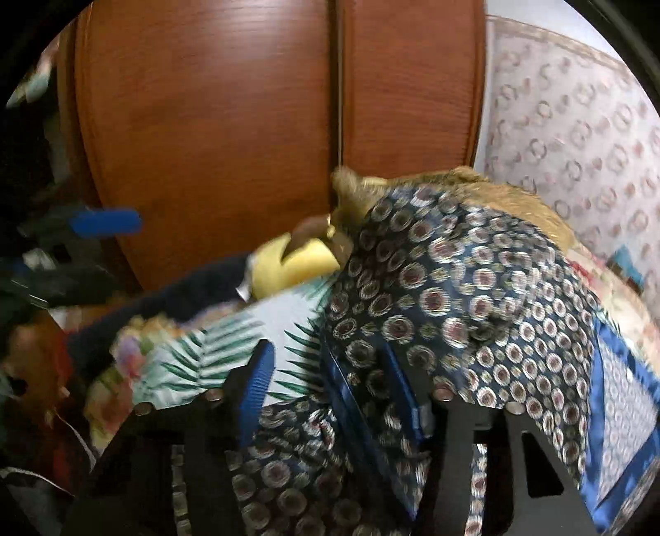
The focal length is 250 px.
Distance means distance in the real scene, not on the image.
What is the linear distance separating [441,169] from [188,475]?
45.60 inches

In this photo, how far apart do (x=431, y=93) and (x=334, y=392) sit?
3.237 feet

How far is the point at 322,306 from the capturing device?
23.4cm

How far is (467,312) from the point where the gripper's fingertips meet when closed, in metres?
0.088

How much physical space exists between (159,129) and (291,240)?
49.7 cm

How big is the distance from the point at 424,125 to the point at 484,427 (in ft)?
3.223

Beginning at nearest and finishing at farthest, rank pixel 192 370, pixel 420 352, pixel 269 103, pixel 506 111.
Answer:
1. pixel 420 352
2. pixel 192 370
3. pixel 269 103
4. pixel 506 111

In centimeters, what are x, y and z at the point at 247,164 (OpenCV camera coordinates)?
(-23.3, -33.1, 65.0)

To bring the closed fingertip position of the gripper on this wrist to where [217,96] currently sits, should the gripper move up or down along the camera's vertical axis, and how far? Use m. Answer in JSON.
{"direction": "up", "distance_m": 0.511}

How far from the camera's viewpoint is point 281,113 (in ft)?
1.954

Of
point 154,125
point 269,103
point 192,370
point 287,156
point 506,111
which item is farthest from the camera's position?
point 506,111

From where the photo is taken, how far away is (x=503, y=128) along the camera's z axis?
1388 mm

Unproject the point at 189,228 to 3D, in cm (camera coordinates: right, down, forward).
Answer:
(-41.7, -15.7, 67.3)

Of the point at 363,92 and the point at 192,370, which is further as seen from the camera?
the point at 363,92

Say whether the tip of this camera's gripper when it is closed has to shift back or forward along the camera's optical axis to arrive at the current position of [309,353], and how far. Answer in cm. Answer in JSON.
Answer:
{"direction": "forward", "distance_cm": 6.9}

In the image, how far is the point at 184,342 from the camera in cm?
20.1

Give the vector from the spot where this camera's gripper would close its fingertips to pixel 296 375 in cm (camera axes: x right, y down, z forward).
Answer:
(-2.6, 3.4, 5.4)

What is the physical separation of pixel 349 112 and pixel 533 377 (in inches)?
29.36

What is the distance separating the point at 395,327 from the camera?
0.492ft

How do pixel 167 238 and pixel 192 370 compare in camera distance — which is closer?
pixel 192 370

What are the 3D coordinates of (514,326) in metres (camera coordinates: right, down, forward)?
(0.136, 0.033, 0.153)

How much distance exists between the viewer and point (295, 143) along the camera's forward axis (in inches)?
26.65

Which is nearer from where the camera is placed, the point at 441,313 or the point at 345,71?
the point at 441,313

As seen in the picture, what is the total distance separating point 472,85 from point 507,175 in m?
1.124

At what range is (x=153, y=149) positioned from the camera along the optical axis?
0.485 metres

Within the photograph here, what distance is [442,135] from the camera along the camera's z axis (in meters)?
0.835

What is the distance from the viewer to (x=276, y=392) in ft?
0.563
